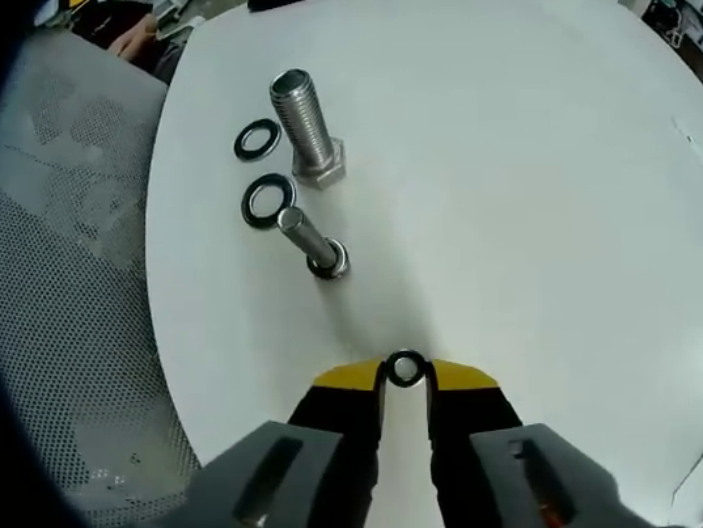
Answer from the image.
Query: Measure the straight-line distance from point [520, 320] to point [197, 402]. (Unit: cm)
Result: roughly 19.3 centimetres
Query: Can you tell me which is farther away, the table at [545, 193] or the small stud at [310, 240]?
Result: the table
Query: Compare the depth of point [537, 96] and point [211, 426]; which is closer to the camera?
Result: point [211, 426]
Query: Given the washer at [406, 368] and point [257, 49], return the one farther from the camera.
Result: point [257, 49]
Query: What depth does the camera see point [520, 320] at in cm?
Result: roughly 12.4 centimetres
Query: Distance from the small stud at [310, 240] to point [211, 426] in cm?
Result: roughly 13.4 centimetres
Query: How distant is the table at [545, 193] from the washer at [406, 368] in cm?
Result: roughly 13.3 centimetres
